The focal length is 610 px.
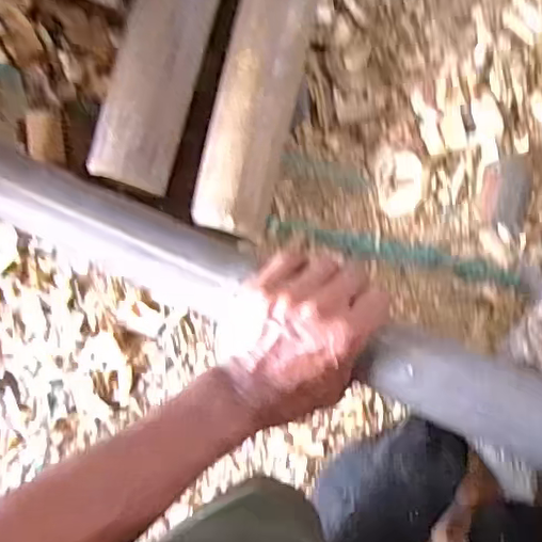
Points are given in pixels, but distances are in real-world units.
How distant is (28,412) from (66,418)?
0.123 feet

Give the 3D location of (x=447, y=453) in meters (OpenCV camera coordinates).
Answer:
(0.132, 0.138, 0.435)

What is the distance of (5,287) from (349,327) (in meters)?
0.321

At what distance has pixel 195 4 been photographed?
508 millimetres

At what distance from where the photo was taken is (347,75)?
1.772 ft

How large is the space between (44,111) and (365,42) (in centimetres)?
28.3

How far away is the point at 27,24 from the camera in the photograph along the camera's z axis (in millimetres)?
574

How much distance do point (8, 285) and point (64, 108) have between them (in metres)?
0.161

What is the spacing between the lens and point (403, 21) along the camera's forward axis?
0.538m

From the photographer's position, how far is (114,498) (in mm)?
337

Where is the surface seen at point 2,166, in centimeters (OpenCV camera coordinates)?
(-20.2, -7.5, 50.1)

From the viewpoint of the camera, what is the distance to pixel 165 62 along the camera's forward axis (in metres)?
0.498

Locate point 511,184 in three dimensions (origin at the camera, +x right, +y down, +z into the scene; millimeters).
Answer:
(201, -69, 504)

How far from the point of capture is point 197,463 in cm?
37.8

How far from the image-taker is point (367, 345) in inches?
16.40

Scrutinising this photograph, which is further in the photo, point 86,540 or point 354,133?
point 354,133

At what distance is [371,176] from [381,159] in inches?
0.66

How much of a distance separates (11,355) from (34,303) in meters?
0.050

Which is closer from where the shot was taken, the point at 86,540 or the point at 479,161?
the point at 86,540

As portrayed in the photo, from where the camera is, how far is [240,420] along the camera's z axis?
1.296 feet
